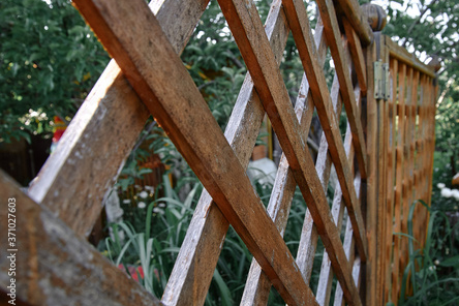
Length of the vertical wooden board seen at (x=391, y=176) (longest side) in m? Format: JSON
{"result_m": 0.91}
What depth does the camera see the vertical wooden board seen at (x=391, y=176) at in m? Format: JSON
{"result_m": 1.73}
